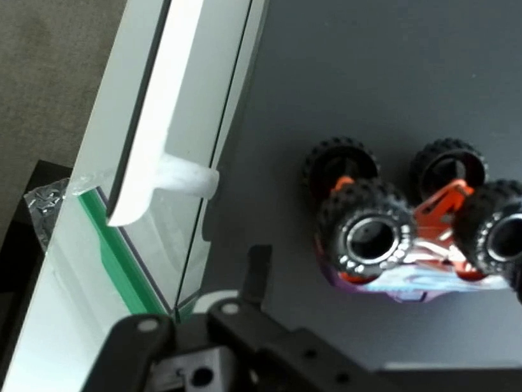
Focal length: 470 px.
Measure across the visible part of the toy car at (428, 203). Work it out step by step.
Actual span ≈ 5.6 cm
Opposite edges: (427, 300), (429, 144)
Span in pixels = √((429 - 427)² + (300 - 144)²) = 156 px
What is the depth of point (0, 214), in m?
1.013
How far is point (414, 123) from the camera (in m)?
0.181
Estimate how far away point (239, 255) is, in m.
0.165
